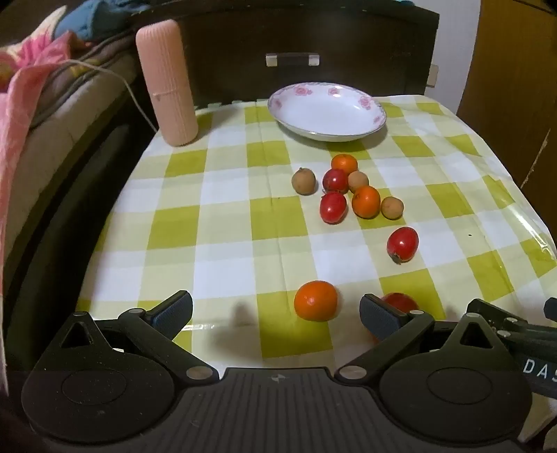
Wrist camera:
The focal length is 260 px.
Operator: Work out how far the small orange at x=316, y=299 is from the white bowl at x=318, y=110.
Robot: I get 33.6 cm.
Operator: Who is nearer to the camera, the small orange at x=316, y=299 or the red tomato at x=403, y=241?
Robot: Going with the small orange.
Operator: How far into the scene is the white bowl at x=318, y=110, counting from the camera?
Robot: Estimated at 40.2 cm.
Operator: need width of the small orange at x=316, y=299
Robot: About 3.4 cm, judging by the image.
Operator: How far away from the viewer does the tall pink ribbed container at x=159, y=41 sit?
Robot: Estimated at 22.8 cm.
